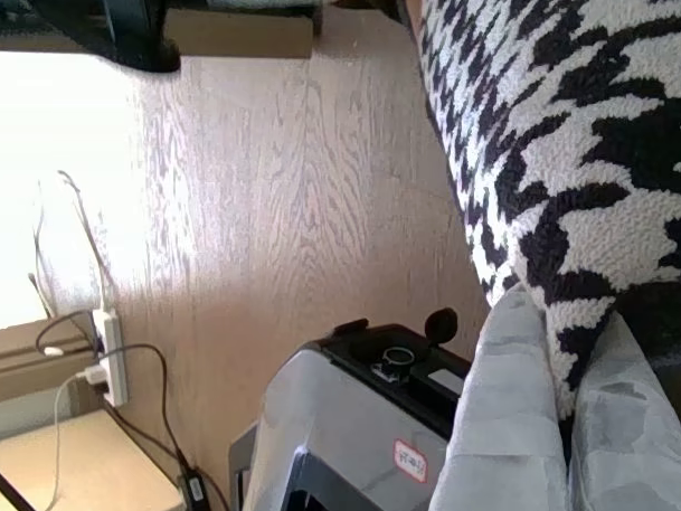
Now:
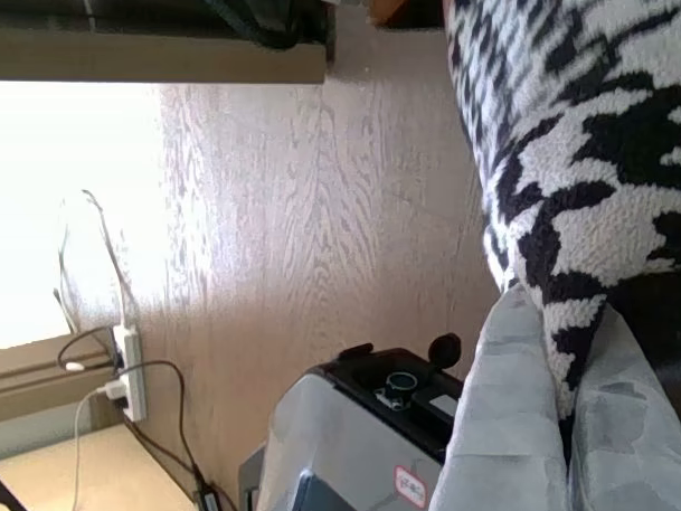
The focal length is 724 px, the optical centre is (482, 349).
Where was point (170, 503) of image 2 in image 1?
[153, 489]
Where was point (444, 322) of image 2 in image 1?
[436, 299]
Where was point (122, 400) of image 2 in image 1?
[102, 385]
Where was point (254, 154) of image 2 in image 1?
[238, 132]
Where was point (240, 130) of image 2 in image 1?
[224, 107]
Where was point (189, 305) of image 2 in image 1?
[171, 288]
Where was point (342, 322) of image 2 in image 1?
[330, 303]
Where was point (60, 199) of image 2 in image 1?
[35, 181]
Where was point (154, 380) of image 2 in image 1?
[136, 365]
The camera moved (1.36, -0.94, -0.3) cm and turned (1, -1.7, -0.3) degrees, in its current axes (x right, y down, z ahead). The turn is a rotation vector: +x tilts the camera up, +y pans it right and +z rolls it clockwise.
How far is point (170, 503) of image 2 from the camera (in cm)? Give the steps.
Same point in image 1: (153, 489)
Lens distortion: small
Corrected for the turn = (153, 489) rotated by (-1, 1.7, 0.3) degrees = (177, 499)
Disparity in x = 177 - 170 = 7 px, too small to triangulate
Depth ~ 154.3 cm
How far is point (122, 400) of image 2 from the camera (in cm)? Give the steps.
Same point in image 1: (102, 385)
Lens distortion: small
Corrected for the turn = (102, 385) rotated by (-1, 1.7, 0.3) degrees = (128, 395)
Disparity in x = 128 - 122 = 6 px, too small to triangulate
Depth ~ 161.0 cm
